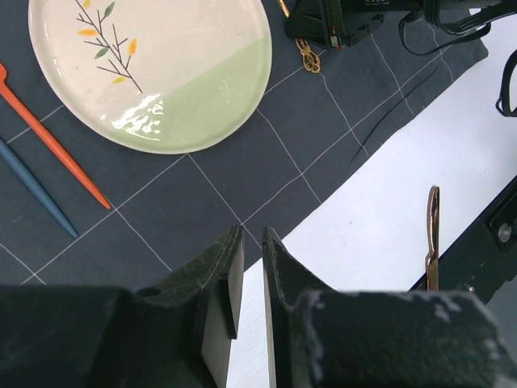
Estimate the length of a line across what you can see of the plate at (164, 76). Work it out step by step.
True size ≈ 19.9 cm
Opposite edges: (45, 76), (268, 76)
Apparent size = 268 - 45 = 223 px
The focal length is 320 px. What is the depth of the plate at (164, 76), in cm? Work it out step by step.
Distance = focal length × true size / apparent size = 320 × 19.9 / 223 = 28.6 cm
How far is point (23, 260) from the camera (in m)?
0.27
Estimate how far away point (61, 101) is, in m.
0.27
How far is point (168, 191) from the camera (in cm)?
31.2
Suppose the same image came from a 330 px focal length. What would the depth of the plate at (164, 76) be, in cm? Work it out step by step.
Distance = focal length × true size / apparent size = 330 × 19.9 / 223 = 29.4 cm
